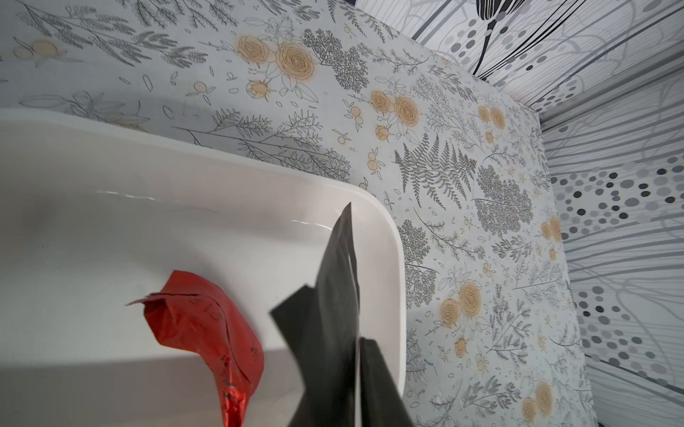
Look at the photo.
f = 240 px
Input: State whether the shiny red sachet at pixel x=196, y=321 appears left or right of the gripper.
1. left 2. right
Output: 1.
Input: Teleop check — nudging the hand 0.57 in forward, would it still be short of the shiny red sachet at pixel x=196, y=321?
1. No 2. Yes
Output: 2.
